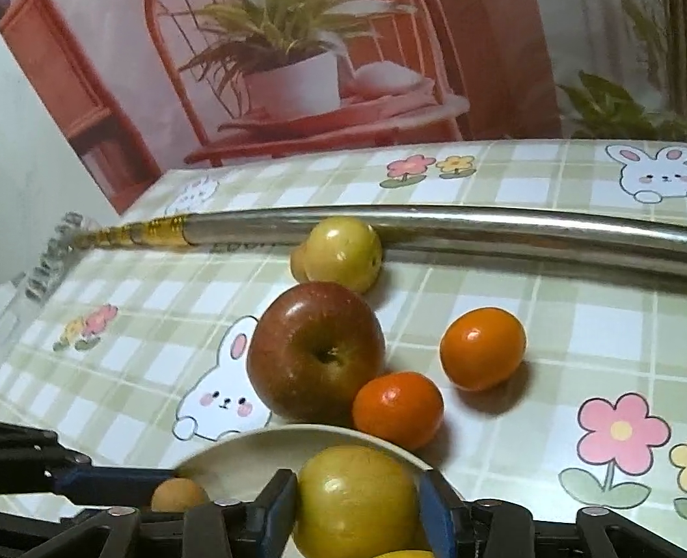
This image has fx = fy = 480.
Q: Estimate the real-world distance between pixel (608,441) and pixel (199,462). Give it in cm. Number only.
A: 18.7
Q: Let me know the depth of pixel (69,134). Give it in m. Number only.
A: 0.832
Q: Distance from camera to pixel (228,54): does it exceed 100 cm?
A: No
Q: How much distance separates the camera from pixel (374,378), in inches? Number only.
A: 8.5
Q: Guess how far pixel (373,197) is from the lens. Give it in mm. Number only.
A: 388
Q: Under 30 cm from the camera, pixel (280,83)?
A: No
